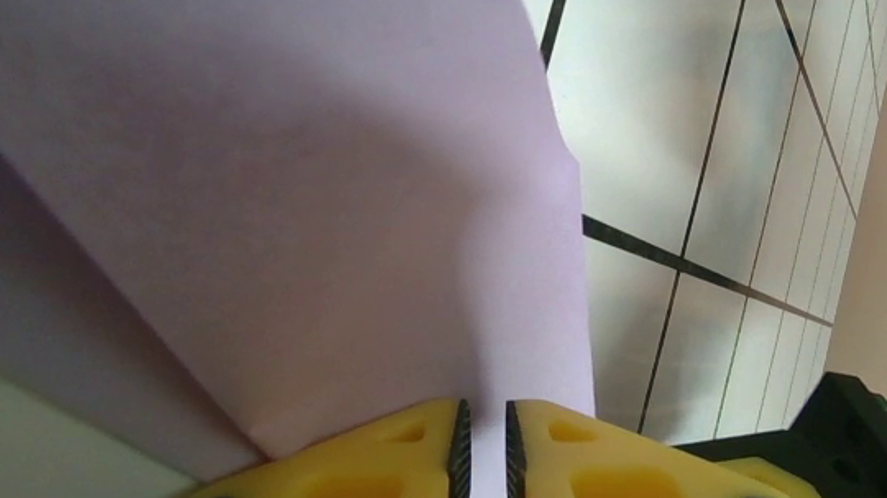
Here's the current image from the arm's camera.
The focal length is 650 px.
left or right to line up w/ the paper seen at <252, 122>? Left.
